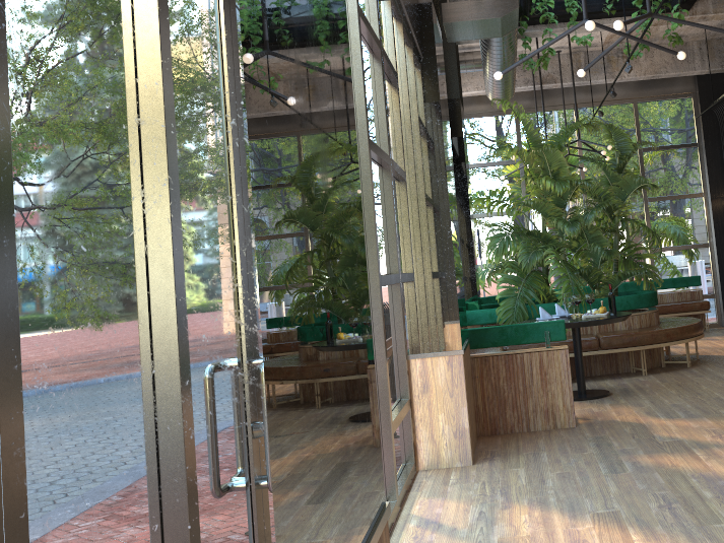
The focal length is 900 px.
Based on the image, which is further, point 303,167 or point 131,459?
point 303,167

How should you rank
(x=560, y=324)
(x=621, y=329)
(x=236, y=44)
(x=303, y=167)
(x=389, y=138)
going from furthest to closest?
1. (x=621, y=329)
2. (x=560, y=324)
3. (x=389, y=138)
4. (x=303, y=167)
5. (x=236, y=44)

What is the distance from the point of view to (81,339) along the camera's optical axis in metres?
1.39

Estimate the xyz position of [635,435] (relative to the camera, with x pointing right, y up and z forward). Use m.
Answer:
(1.99, -1.21, 6.50)

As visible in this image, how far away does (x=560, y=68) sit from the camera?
1310 centimetres

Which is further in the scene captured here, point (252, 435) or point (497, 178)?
point (497, 178)

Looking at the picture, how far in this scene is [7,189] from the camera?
141 centimetres

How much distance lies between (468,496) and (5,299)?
172 inches

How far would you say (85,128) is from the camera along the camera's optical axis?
1.39 metres

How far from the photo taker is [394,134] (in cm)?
631

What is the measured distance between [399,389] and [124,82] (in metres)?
5.01

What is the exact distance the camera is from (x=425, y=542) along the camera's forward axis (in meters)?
4.66

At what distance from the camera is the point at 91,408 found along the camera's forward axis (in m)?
1.39

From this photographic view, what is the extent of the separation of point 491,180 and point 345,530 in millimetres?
12843

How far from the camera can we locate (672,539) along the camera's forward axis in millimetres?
4150

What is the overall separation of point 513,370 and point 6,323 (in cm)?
606

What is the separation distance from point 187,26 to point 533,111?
525 inches

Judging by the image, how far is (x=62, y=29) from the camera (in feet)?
4.57

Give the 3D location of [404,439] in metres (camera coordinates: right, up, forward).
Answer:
(0.30, -1.13, 6.25)

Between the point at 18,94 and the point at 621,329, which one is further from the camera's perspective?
the point at 621,329

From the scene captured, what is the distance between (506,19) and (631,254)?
14.9 ft

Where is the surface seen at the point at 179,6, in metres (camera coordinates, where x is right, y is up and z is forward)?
(-0.27, 0.39, 1.36)

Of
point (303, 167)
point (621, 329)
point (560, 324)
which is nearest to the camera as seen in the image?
point (303, 167)
